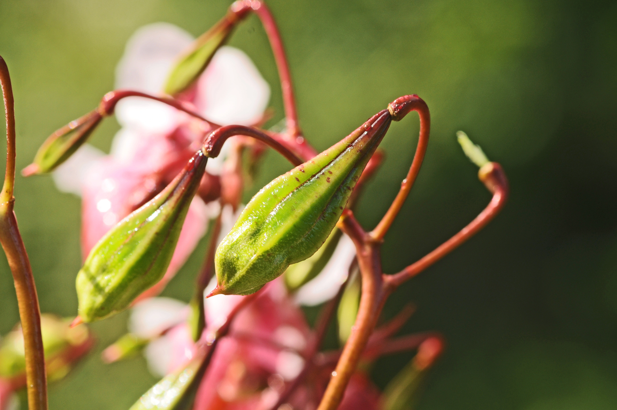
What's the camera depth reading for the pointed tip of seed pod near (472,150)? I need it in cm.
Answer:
8
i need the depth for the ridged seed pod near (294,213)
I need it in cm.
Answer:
7
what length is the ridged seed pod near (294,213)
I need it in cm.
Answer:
2
